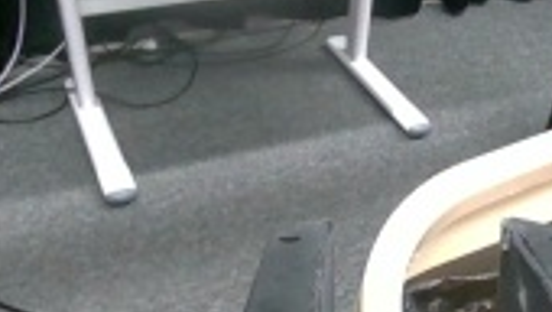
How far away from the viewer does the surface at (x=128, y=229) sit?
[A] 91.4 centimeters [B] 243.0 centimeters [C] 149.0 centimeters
[C]

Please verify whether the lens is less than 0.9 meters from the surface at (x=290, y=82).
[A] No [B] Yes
[A]

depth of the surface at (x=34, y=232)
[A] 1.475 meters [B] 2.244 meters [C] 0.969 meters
[A]

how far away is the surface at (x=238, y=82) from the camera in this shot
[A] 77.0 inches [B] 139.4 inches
[A]

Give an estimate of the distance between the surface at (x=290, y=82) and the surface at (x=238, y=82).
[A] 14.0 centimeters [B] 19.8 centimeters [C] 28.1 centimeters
[A]

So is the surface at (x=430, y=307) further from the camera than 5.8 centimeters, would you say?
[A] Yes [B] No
[A]

